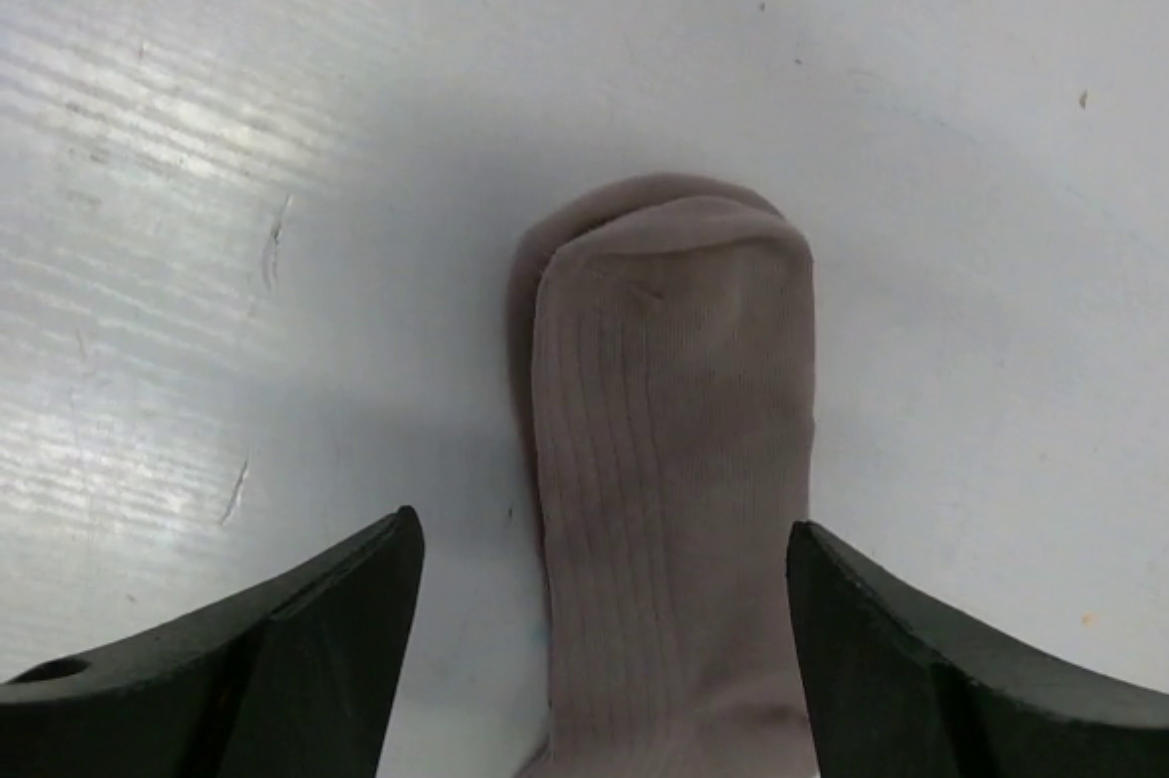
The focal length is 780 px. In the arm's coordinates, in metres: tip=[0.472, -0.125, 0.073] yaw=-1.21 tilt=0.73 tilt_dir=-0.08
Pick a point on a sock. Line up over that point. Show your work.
Sock: pixel (666, 396)
Going straight down, the gripper lands at: (538, 467)
Offset right in the picture ≈ 0.034 m
Offset up in the picture ≈ 0.017 m
Picture right, in the arm's axes = (cos(yaw), sin(yaw)) = (cos(-1.21), sin(-1.21)) = (0.353, -0.936)
Picture up, in the arm's axes = (-sin(yaw), cos(yaw)) = (0.936, 0.353)
Move = offset right * picture right + offset up * picture up = 0.034 * (0.353, -0.936) + 0.017 * (0.936, 0.353) = (0.028, -0.026) m
Target = tip + move = (0.472, -0.125) + (0.028, -0.026) = (0.500, -0.151) m
Distance to move = sqrt(0.028^2 + (-0.026)^2) = 0.038 m
Lined up before the move (within 0.02 m)? 0.038 >= 0.02, so no
